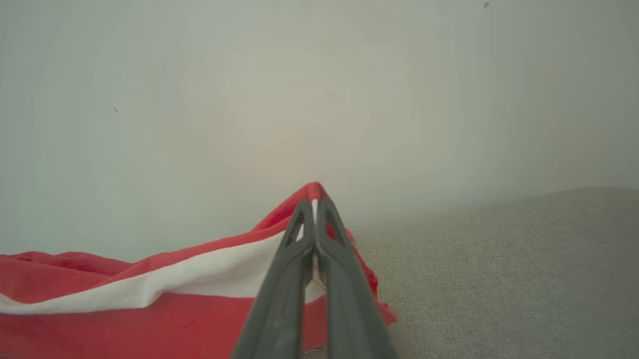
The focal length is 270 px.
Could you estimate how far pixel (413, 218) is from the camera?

Maybe 48cm.

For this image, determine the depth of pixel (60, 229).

The camera is 66cm from pixel (60, 229).

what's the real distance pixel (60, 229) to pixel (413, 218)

The distance is about 85cm.

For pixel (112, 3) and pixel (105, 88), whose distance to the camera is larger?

Probably pixel (105, 88).

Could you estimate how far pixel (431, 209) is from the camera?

Roughly 47cm from the viewpoint.

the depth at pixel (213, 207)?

I'd estimate 55cm.

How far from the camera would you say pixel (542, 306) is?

19cm, roughly.

